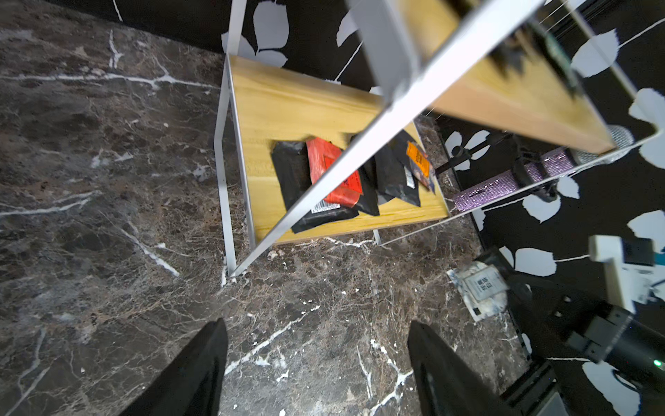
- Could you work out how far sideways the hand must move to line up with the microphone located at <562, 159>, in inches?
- Maybe 14 in to the right.
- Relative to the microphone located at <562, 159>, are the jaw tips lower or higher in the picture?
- In the picture, the jaw tips appear lower than the microphone located at <562, 159>.
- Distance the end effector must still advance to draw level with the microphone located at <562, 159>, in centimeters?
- About 27 cm along the axis.
